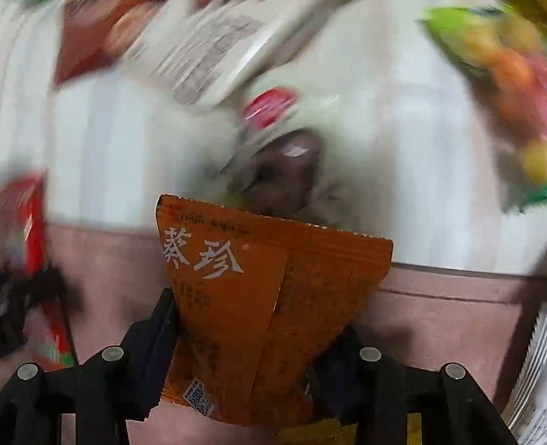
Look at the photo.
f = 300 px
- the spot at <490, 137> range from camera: 10.3 centimetres
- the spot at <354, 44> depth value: 11.6 centimetres
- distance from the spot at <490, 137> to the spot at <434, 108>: 3.0 centimetres
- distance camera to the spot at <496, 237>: 10.5 centimetres
